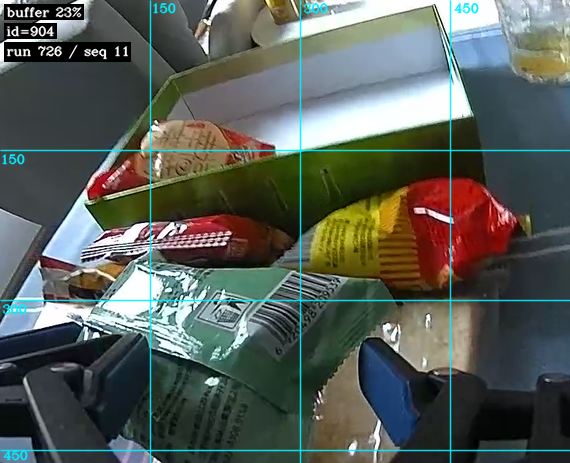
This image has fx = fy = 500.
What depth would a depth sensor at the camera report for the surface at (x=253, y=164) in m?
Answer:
0.299
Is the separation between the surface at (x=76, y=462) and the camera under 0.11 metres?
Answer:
yes
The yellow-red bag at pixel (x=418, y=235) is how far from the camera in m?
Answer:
0.240
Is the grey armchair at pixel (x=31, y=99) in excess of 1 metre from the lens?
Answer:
no
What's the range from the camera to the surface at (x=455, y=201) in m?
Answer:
0.237
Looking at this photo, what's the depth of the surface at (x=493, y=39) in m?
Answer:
0.450
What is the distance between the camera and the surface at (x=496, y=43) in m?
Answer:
0.446
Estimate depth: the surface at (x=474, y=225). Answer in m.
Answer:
0.223
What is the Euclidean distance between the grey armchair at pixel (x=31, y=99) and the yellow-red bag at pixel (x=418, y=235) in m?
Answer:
0.646
